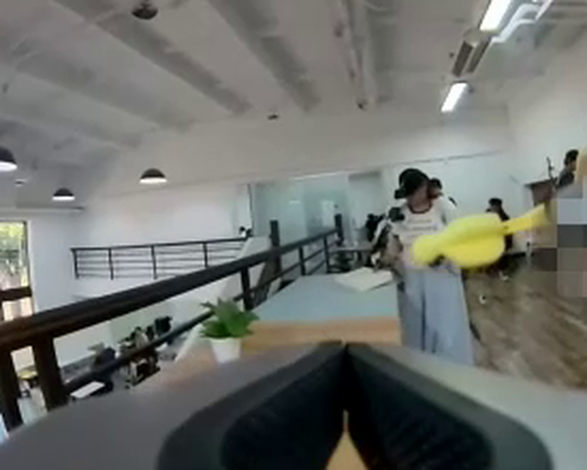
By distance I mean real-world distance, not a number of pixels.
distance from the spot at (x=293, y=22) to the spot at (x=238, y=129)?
Approximately 3511 millimetres.
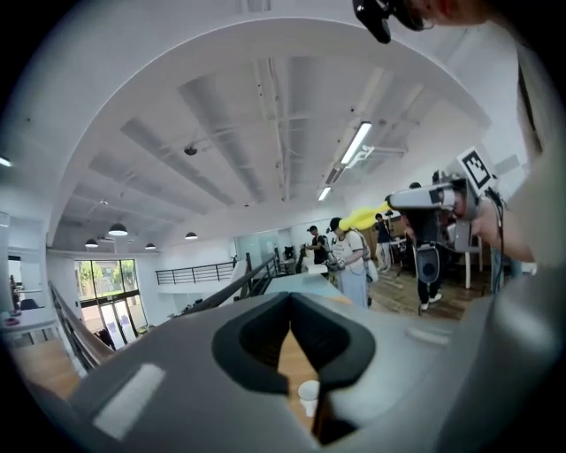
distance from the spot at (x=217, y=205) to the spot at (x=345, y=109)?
Approximately 6038 millimetres.
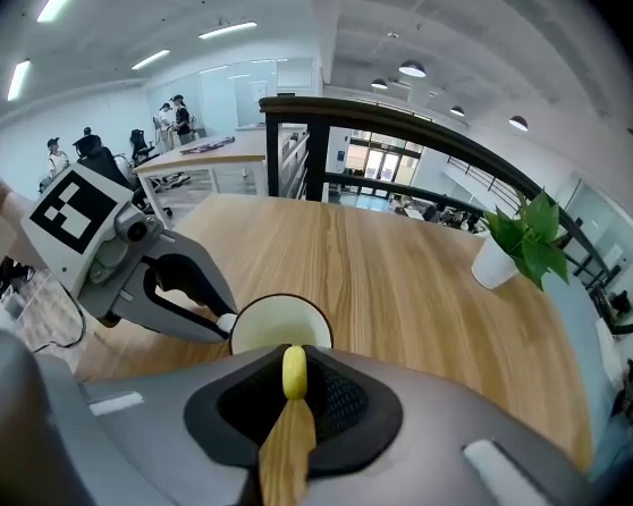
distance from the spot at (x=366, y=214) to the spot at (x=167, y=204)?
Approximately 2883 millimetres.
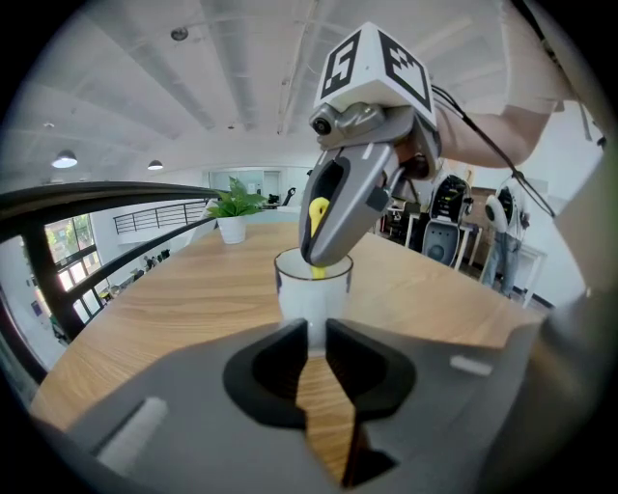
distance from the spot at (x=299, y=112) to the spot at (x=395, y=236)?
Approximately 4480 millimetres.
